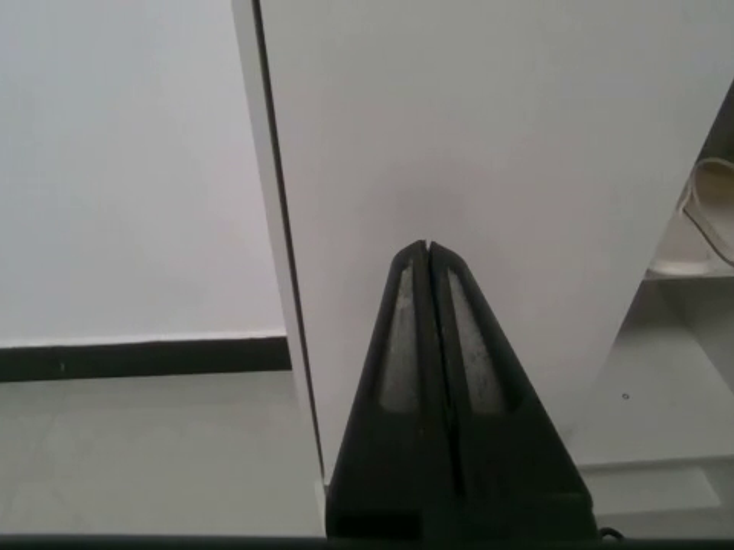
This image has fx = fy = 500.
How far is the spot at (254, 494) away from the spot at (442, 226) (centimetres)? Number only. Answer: 47.4
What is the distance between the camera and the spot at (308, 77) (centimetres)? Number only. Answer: 22.2
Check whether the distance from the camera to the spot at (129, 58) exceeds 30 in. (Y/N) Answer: N
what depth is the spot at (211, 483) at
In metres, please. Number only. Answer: 0.616
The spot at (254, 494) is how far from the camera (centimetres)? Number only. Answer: 60.6
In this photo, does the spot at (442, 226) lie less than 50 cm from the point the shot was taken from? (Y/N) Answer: Y
